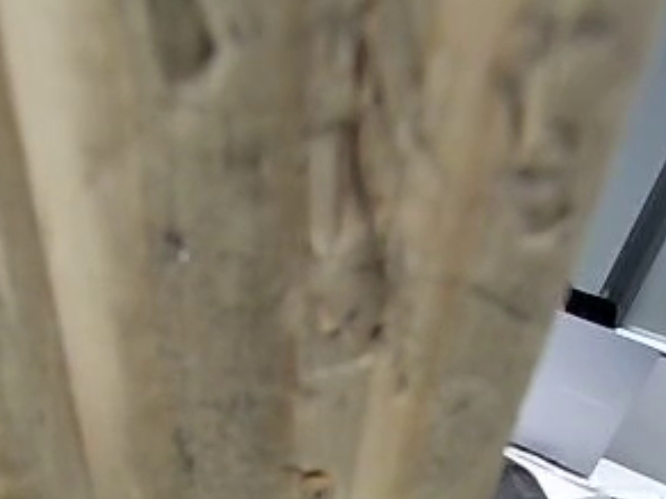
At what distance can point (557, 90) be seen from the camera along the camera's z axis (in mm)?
46

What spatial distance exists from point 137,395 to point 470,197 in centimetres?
2.8

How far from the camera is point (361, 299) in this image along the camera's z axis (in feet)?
0.163

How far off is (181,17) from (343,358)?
2.5cm

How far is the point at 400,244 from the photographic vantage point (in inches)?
1.91

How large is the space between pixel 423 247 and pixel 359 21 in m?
0.015

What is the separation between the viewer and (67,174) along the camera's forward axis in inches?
1.73

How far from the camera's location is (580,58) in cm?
4.6

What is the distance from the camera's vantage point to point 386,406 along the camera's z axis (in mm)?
53

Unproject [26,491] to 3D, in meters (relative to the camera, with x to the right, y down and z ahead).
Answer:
(-0.026, 0.020, 0.053)

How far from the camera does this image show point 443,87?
0.045 metres

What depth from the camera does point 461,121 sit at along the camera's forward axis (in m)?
0.046

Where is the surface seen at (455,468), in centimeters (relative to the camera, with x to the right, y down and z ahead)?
(1.0, 1.8, 5.6)

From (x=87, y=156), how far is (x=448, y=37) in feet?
0.074

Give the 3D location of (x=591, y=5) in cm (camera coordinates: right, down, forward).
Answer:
(1.4, -1.3, 4.4)

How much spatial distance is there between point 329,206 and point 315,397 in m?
0.015

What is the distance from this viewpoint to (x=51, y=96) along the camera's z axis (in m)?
0.042
